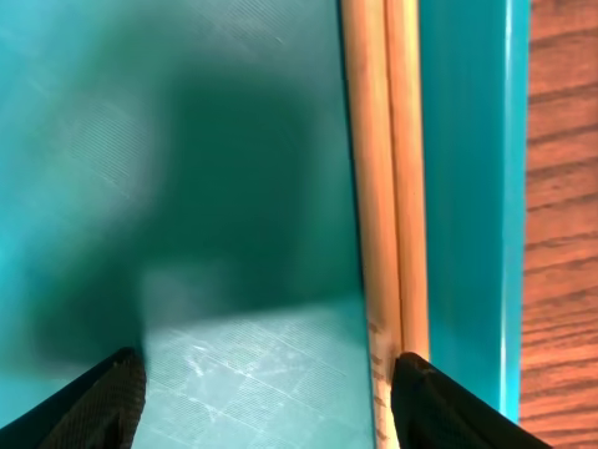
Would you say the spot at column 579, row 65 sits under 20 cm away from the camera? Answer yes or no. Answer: Yes.
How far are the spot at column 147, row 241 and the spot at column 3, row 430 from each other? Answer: ~42 mm
